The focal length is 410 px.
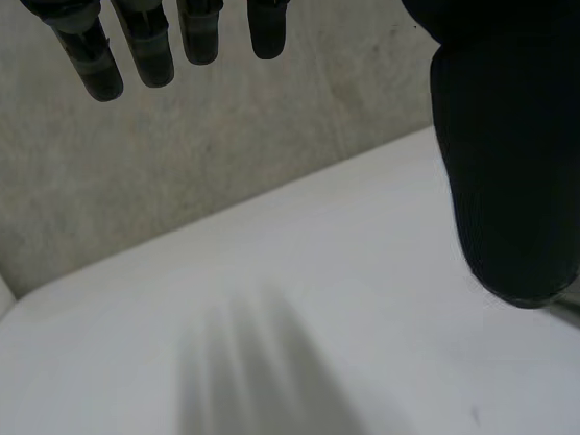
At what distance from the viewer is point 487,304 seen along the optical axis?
0.812ft

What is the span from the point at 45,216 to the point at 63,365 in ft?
1.044

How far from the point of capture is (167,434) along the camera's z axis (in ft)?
0.783

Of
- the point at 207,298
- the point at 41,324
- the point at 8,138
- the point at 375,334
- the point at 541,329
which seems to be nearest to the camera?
the point at 541,329

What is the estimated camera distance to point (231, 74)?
613 millimetres

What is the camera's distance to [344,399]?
217 millimetres

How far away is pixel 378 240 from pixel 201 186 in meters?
0.357

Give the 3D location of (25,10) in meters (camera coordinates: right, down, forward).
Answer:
(-0.349, -0.273, 0.527)

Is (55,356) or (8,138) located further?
(8,138)

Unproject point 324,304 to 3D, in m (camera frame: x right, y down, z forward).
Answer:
(0.026, 0.065, 0.307)

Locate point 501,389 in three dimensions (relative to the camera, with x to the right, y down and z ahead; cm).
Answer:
(9.8, 8.0, 19.1)

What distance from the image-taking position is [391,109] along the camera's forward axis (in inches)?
27.24

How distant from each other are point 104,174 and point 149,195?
71 mm

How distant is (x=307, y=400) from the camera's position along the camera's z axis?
0.226 metres

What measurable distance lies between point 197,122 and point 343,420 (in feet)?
1.677

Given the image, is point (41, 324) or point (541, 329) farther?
point (41, 324)

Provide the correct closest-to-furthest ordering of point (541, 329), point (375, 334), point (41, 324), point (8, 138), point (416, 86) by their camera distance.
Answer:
point (541, 329) → point (375, 334) → point (41, 324) → point (8, 138) → point (416, 86)

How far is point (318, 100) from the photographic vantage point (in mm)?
657

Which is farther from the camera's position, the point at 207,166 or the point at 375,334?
the point at 207,166

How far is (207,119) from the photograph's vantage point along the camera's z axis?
0.623 meters

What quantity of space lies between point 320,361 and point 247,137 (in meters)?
0.457

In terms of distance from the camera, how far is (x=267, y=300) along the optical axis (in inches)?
13.42

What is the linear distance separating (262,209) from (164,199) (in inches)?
6.38
